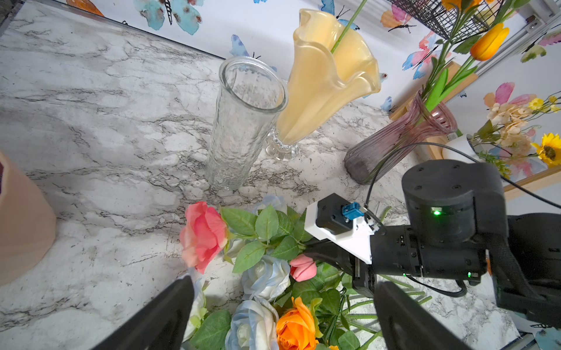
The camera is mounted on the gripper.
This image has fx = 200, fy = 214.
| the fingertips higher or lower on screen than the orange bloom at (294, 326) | Higher. |
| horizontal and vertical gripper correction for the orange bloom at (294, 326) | 14 mm right and 161 mm down. |
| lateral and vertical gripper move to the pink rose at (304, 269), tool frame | 31 mm right and 144 mm down. |
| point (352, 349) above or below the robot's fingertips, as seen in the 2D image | Below. |
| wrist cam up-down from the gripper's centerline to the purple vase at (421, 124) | 11 mm up. |
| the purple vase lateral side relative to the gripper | Right. |
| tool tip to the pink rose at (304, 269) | 197 mm. |
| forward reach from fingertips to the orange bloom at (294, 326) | 70 mm. |
